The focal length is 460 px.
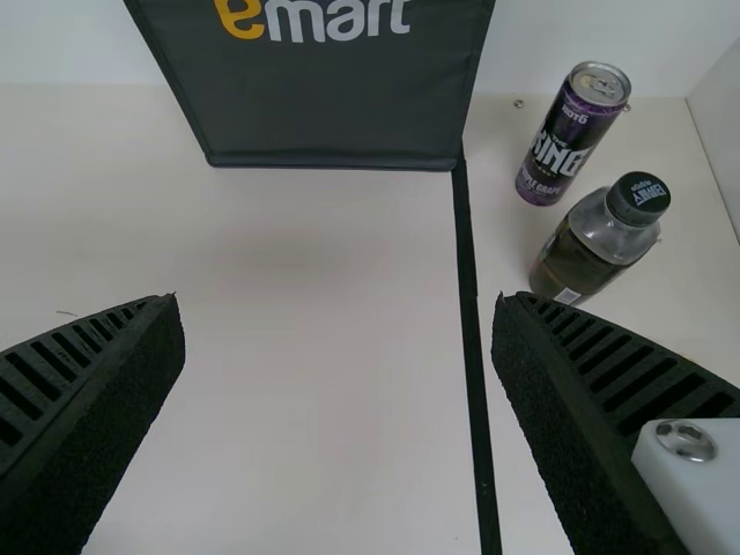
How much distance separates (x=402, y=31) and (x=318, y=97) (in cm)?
10.3

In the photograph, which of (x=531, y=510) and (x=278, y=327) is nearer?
(x=531, y=510)

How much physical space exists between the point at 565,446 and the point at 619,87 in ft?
1.369

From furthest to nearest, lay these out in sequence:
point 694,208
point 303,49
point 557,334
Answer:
point 694,208
point 303,49
point 557,334

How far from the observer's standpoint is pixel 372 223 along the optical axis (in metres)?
0.506

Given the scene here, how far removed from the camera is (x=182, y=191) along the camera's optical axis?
0.521 m

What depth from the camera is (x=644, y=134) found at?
57.1 centimetres

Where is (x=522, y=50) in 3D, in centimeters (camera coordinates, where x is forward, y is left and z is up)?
(54.1, -18.2, 27.2)

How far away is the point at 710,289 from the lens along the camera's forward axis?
0.481 m

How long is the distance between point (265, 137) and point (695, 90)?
21.57 inches

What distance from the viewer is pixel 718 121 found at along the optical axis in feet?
1.782

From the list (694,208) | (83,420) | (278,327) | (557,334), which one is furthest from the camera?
(694,208)

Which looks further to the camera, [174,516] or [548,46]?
[548,46]

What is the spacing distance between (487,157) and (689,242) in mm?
245

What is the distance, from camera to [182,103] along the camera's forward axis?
0.443 meters

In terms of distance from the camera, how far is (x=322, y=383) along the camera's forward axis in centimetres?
43.0

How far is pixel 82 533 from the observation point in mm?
72

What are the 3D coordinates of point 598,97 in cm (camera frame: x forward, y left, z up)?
(39.0, -19.7, 15.5)

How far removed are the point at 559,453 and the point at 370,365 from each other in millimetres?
366

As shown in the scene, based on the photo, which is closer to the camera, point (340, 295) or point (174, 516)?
point (174, 516)

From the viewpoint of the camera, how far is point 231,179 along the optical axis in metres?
0.528

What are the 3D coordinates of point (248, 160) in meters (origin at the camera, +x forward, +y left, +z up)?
(0.525, 0.142, 0.135)

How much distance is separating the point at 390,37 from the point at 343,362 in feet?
0.956
